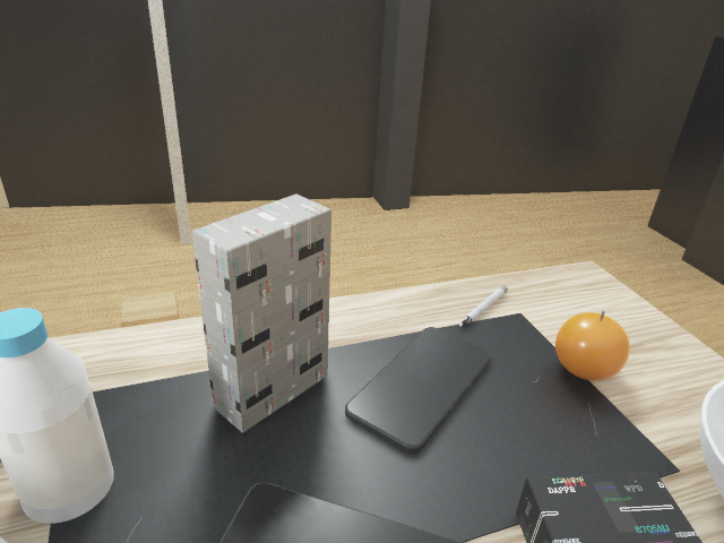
How much deeper does the box at pixel (265, 306) sit in the image than the bottle at pixel (49, 423)?
A. 7.4 cm B. 11.1 cm
=> A
Looking at this photo, what's the depth of the pen at pixel (484, 304)?
A. 59.2 cm B. 27.5 cm
=> A
I'm wondering how far the box at pixel (265, 306) is from pixel (76, 68).
A. 263.9 cm B. 155.7 cm
=> A
Depth-wise, pixel (76, 68) or pixel (365, 457): which comes first?
A. pixel (76, 68) B. pixel (365, 457)
=> B
The phone at pixel (417, 388) is how far from the camera?
A. 27.1 cm B. 47.5 cm
=> B
Pixel (666, 279) — depth?
A. 249.9 cm B. 123.2 cm C. 356.0 cm D. 175.4 cm
=> A
How far does pixel (121, 9) lie from the point of view of this shot?
A. 242.6 cm B. 120.3 cm
=> A
distance the pen at pixel (484, 304) and pixel (117, 432)
A. 70.3 cm B. 37.6 cm
=> B
